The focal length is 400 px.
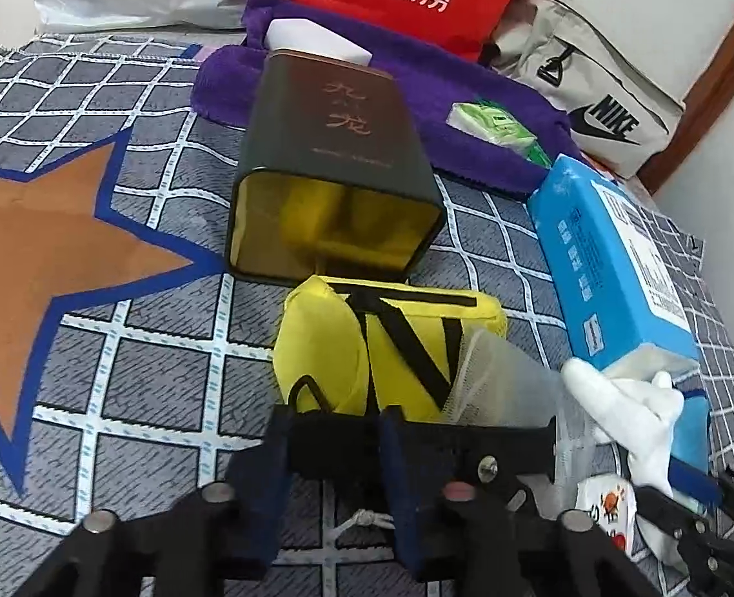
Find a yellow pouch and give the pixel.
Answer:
(388, 346)

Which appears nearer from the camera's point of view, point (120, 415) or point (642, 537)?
point (120, 415)

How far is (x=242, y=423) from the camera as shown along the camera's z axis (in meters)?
0.130

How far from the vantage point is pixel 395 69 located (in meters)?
0.360

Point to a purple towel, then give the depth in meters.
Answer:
(453, 153), 0.254 meters

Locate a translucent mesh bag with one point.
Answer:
(511, 385)

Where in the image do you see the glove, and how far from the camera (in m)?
[627,417], 0.163 m

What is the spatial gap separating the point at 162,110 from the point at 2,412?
0.662 feet

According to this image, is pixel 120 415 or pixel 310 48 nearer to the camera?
pixel 120 415

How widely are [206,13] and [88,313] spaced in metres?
0.313

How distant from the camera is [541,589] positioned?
2.45 inches

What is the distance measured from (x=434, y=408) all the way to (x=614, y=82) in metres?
0.504

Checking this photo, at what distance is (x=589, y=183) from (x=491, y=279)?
0.112 metres

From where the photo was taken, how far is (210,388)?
0.438 feet

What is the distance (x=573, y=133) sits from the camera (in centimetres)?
44.5

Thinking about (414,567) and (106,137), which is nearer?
(414,567)

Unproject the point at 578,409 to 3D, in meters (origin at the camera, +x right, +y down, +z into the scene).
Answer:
(0.120, 0.060, 0.194)

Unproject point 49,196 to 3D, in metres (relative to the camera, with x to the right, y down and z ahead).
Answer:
(-0.158, -0.054, 0.148)

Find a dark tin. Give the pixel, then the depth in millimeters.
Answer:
(337, 166), 133 millimeters

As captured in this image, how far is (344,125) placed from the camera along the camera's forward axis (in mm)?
150

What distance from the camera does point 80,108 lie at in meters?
0.191

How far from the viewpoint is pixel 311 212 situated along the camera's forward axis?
0.141 meters
